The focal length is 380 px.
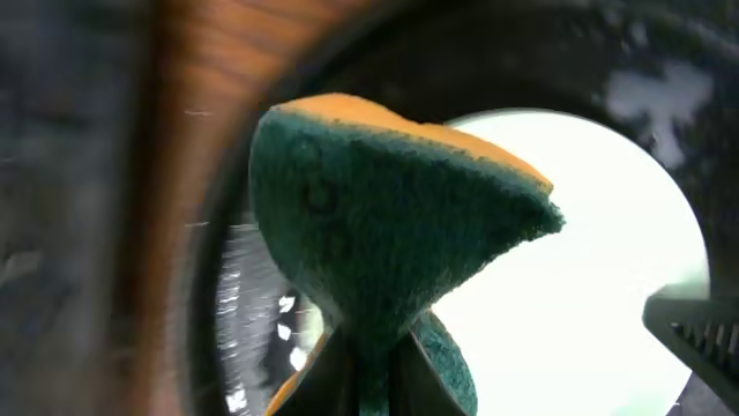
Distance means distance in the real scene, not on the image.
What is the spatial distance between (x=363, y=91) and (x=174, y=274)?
12.5 cm

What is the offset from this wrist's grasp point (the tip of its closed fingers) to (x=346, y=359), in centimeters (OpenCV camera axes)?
(-0.4, -0.5, -2.3)

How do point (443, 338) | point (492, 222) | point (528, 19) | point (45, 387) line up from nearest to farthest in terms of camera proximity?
point (492, 222) → point (443, 338) → point (528, 19) → point (45, 387)

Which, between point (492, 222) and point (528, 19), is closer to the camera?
point (492, 222)

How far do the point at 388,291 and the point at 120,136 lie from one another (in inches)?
6.22

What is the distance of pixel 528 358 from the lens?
0.641ft

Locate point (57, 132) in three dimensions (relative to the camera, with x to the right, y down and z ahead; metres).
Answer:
(-0.144, -0.035, 0.169)

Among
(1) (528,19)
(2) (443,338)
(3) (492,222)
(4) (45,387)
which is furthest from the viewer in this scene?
(4) (45,387)

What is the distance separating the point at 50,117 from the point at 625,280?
0.29 m

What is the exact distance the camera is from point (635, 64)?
0.17 meters

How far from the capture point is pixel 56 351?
0.608 ft

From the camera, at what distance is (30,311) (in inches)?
7.14

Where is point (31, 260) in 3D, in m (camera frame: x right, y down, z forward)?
(-0.163, 0.025, 0.178)

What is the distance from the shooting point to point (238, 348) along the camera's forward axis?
0.19 meters

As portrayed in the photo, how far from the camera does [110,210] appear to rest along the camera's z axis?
0.17 metres

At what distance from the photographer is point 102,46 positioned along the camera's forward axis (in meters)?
0.16

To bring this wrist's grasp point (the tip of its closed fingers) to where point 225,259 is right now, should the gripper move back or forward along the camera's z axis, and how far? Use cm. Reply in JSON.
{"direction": "forward", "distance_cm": 8.6}

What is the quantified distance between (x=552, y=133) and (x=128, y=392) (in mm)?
247

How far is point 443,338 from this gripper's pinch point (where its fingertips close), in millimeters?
22

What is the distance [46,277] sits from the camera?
17.9cm

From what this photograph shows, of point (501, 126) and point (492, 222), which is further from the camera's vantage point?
point (501, 126)

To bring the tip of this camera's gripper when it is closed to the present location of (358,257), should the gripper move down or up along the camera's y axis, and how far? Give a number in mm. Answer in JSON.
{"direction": "up", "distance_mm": 24}

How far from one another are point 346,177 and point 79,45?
0.544 ft

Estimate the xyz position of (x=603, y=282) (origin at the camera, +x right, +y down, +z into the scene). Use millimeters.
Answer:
(117, 38, 189)

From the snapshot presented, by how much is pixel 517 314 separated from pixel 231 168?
0.16 meters

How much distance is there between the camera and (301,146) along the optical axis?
0.08 meters
